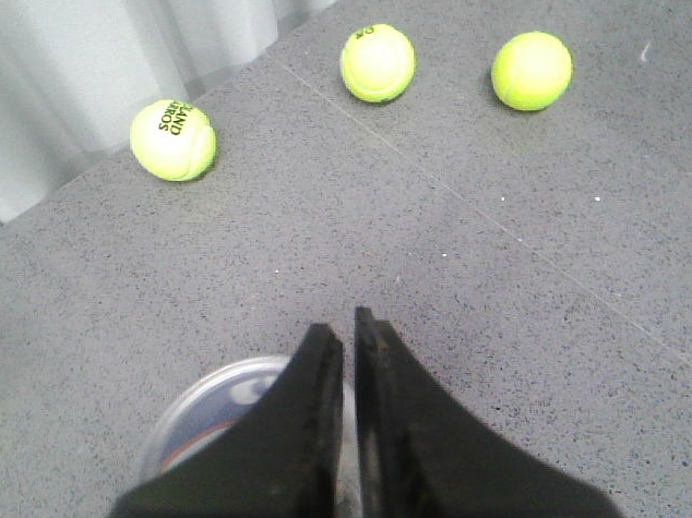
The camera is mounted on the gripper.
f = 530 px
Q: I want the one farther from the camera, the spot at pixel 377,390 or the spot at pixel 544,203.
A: the spot at pixel 544,203
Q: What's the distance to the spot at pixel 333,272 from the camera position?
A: 17.0 inches
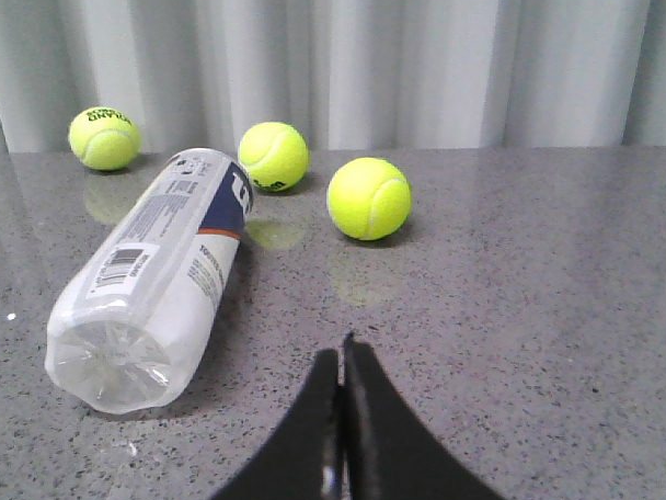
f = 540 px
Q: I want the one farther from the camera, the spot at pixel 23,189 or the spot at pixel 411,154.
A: the spot at pixel 411,154
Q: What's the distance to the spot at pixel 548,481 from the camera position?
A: 9.6 inches
